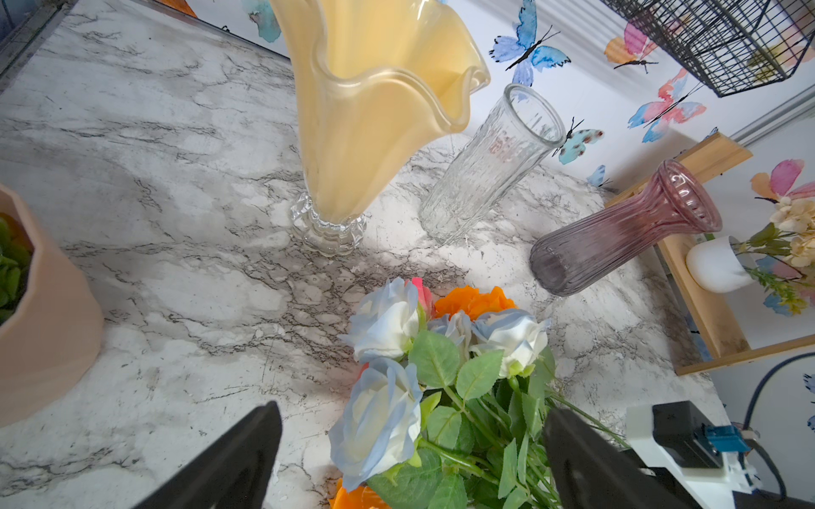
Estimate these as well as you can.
alignment offset from the gripper's centerline to the pale-blue-white rose at [375, 432]: 0.02 metres to the left, 0.08 metres down.
L/R offset from the jaws to the orange rose at [462, 299]: 0.06 metres to the right.
remaining stroke from the fingertips to the pale-blue-white rose at [375, 432]: 0.05 metres.
range to the pale blue-white rose at [507, 331] from gripper tips: 0.15 metres.
fingertips to the orange rose at [462, 299] along approach axis: 0.20 metres.
